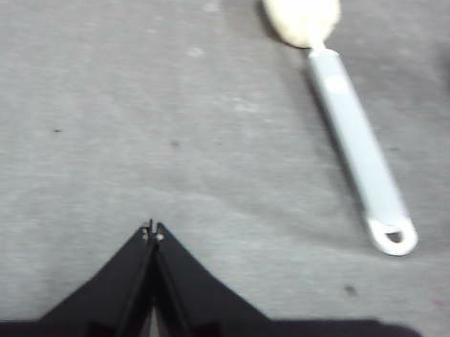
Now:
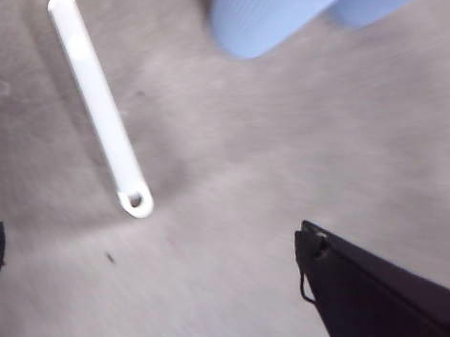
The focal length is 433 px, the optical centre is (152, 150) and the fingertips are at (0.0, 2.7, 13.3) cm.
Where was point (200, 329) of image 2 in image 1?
out of view
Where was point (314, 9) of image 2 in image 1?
out of view
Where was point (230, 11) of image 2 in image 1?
out of view
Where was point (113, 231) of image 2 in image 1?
[358, 259]
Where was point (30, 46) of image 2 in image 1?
[280, 88]
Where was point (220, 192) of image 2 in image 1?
out of view
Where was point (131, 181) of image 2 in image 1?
[390, 213]
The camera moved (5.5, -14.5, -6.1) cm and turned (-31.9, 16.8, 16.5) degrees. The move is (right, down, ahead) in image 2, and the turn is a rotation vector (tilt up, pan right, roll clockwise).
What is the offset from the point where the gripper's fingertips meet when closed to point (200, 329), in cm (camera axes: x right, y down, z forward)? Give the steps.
Same point in image 1: out of view, so can't triangulate
Depth by eye ~ 28.0 cm
Right of the camera = (x - centre x) * depth / focal length = (200 - 152) * 28.0 / 433 = 3.1 cm
Down from the camera = (y - centre y) * depth / focal length = (329 - 150) * 28.0 / 433 = 11.6 cm
From the fingertips = (right, down, depth) - fingertips = (3.1, 11.6, 28.0) - (0.0, 2.7, 13.3) = (3.1, 8.9, 14.7) cm
If I closed now, would that point be between the fingertips? no
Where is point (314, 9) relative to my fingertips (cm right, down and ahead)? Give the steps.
Same point in image 1: out of view, so can't triangulate
Depth by eye ~ 26.5 cm
Right of the camera = (x - centre x) * depth / focal length = (314 - 152) * 26.5 / 433 = 9.9 cm
Down from the camera = (y - centre y) * depth / focal length = (9 - 150) * 26.5 / 433 = -8.6 cm
From the fingertips = (right, down, depth) - fingertips = (9.9, -8.6, 26.5) - (0.0, 2.7, 13.3) = (9.9, -11.3, 13.2) cm
If I closed now, would that point be between the fingertips? no
